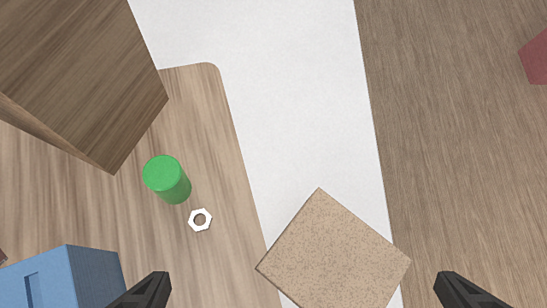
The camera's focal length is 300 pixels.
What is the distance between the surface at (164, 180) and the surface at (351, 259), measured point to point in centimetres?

14 cm.

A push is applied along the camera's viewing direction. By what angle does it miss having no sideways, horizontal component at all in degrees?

22°.

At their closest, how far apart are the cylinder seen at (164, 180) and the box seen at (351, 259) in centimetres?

8 cm.

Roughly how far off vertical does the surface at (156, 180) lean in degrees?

90°.

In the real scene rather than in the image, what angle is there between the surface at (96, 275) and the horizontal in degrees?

90°.

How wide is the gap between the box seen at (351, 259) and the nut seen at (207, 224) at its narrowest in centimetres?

5 cm.

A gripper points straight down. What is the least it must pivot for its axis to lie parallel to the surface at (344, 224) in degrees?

90°.

